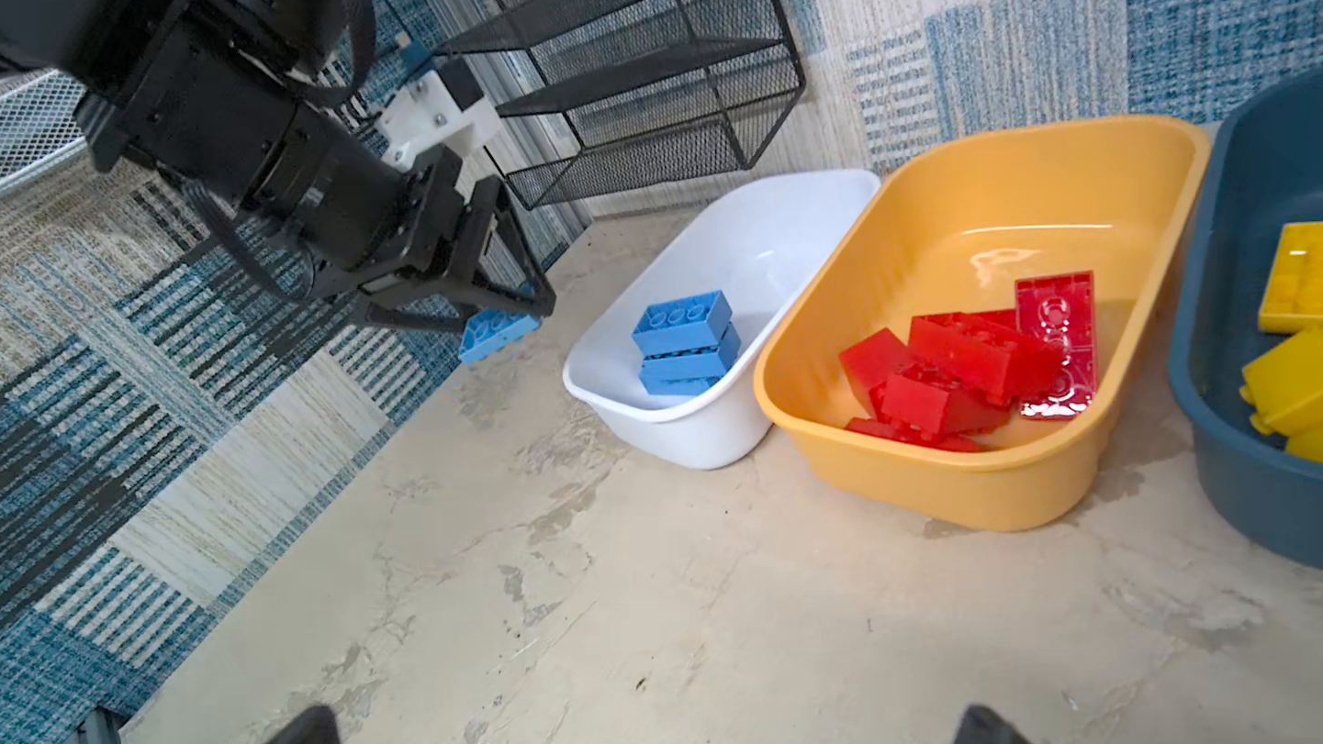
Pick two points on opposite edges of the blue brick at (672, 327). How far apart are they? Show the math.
Physical span ≈ 6.9 cm
Endpoints: (632, 336), (730, 316)
Apparent span = √((730 - 632)² + (336 - 316)²) = 100 px
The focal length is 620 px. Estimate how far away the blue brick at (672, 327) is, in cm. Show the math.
Distance = focal length · physical span / apparent span = 620 · 6.9 / 100 = 42.8 cm
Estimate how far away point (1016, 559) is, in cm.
27.4
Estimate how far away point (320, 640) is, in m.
0.48
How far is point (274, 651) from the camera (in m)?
0.50
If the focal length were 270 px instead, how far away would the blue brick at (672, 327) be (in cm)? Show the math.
Distance = focal length · physical span / apparent span = 270 · 6.9 / 100 = 18.6 cm
